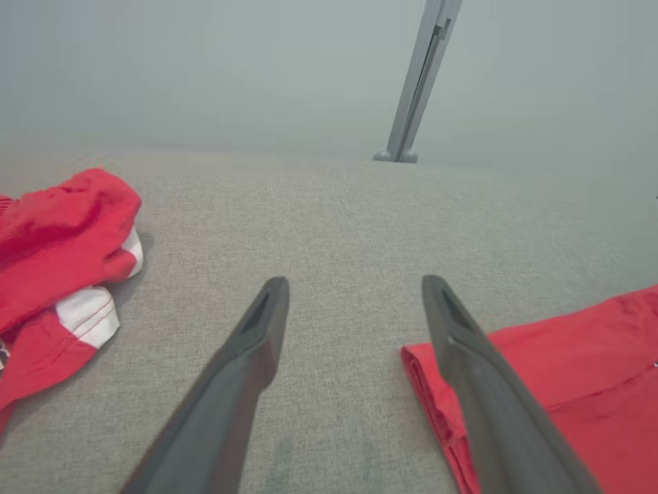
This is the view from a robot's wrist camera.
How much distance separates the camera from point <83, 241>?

23.1 cm.

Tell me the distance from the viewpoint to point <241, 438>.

7.3 cm.

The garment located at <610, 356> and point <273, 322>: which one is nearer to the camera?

Point <273, 322>.

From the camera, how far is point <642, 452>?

19.7 cm.

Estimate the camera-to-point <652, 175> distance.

93.0 cm.

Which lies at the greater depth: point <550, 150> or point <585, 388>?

Point <550, 150>.

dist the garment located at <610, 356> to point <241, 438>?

28.1 cm.

